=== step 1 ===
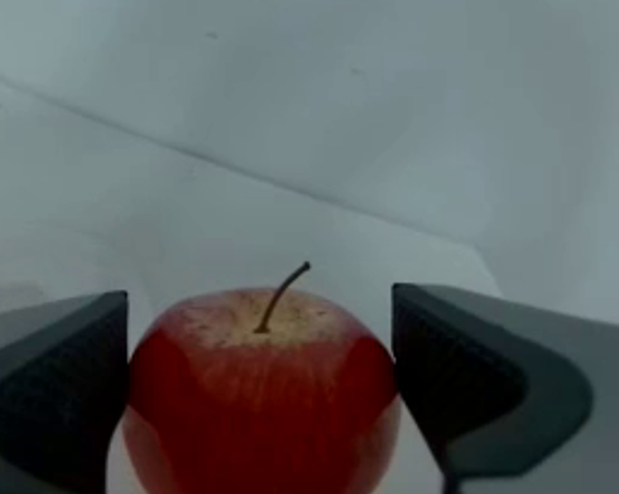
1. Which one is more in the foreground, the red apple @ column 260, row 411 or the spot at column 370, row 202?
the red apple @ column 260, row 411
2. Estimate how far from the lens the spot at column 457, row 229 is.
approx. 47.2 centimetres
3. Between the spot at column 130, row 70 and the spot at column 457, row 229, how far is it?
approx. 47.0 centimetres
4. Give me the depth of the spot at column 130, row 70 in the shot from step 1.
approx. 38.0 centimetres
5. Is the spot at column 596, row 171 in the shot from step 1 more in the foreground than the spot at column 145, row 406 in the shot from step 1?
no
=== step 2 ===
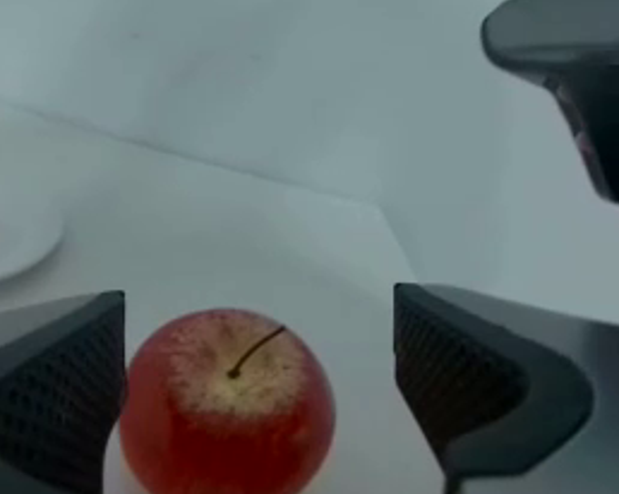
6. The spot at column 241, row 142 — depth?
approx. 48.2 centimetres
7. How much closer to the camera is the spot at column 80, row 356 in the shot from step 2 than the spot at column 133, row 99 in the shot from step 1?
32.9 centimetres
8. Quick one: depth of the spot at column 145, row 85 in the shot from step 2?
approx. 43.5 centimetres
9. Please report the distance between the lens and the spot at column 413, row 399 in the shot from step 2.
approx. 9.5 centimetres
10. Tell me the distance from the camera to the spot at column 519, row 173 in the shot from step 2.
approx. 53.4 centimetres
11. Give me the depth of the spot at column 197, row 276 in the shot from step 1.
approx. 27.3 centimetres
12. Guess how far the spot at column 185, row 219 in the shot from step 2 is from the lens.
approx. 34.7 centimetres
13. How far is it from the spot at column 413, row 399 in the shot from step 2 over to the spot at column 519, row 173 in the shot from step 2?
approx. 55.3 centimetres
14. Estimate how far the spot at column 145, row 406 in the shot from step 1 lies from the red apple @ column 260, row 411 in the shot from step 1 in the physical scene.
approx. 2.8 centimetres
